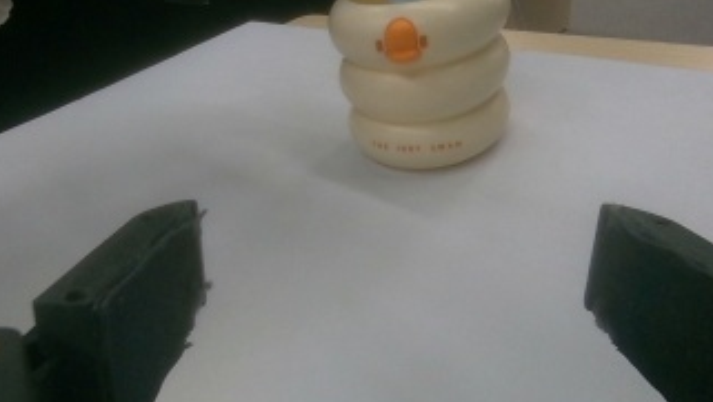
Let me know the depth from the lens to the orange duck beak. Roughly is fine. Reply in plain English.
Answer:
Its depth is about 24 cm.
